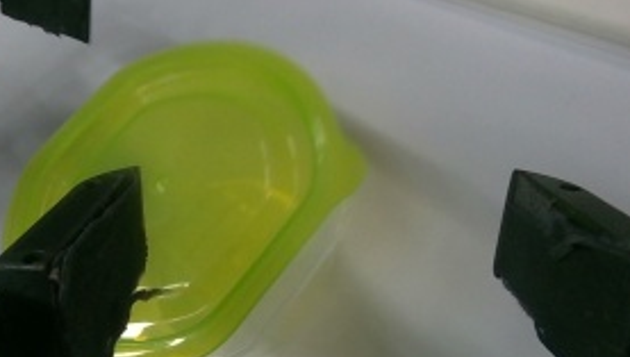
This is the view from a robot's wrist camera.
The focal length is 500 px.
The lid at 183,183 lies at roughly 0.138 m from the camera.
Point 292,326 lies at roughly 0.171 m from the camera.
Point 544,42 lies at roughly 0.201 m from the camera.
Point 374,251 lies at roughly 0.177 m from the camera.
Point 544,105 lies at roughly 0.187 m from the camera.
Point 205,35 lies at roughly 0.268 m from the camera.
